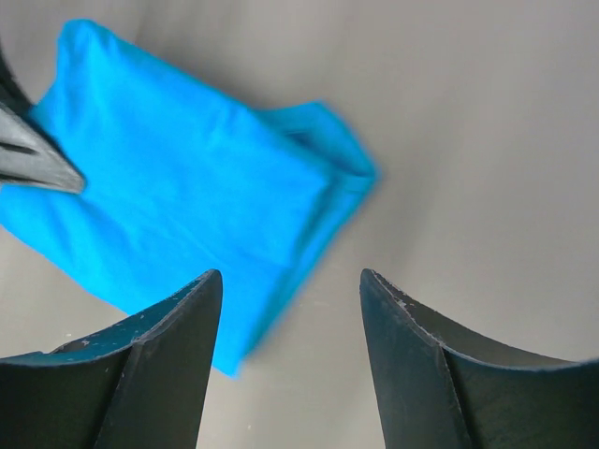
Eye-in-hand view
**Depth to the shirt at (178, 178), please. Tell me briefly.**
About 25.9 cm from the camera.

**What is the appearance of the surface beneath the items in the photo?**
The surface is plain and greyish-beige.

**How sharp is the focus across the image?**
The image is somewhat soft, with noticeable blur on the fabric and its edges.

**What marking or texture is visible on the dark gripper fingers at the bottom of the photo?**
Fine parallel ridges or lines

